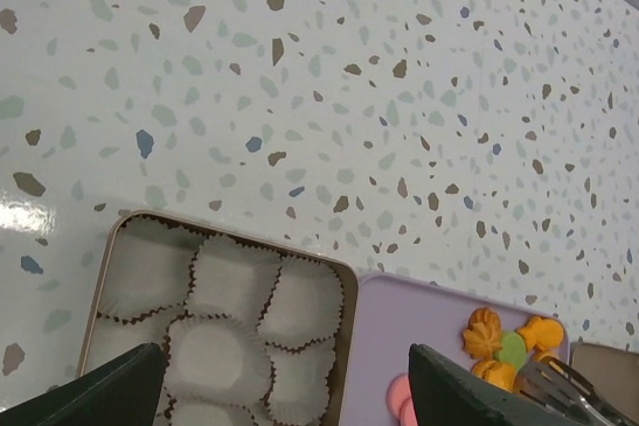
Q1. Is the orange fish cookie at (481, 336) to the right of the gripper? (Y/N)
A1. Y

Q2. As seen from the wrist camera, should the pink cookie at (398, 393) be pushed left or right so that it lines up with the gripper?
A2. left

